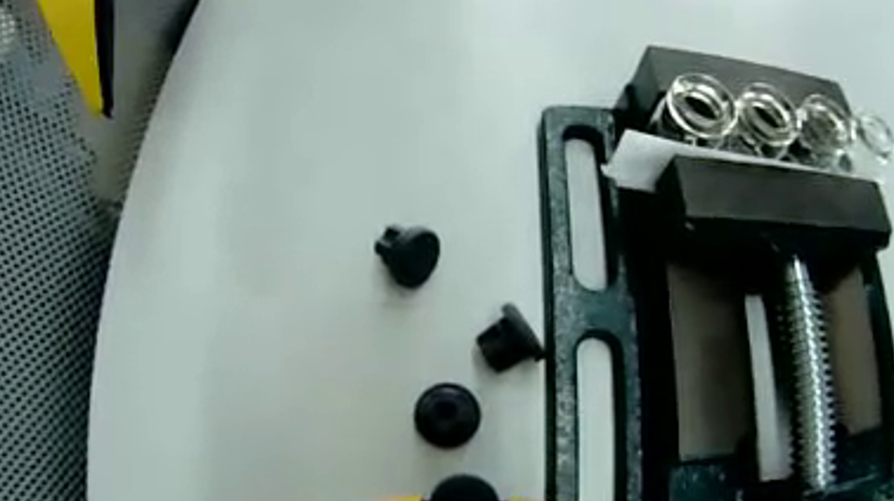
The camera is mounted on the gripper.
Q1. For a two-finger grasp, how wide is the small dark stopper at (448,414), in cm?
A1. 2 centimeters

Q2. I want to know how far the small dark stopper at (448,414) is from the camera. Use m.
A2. 0.13 meters

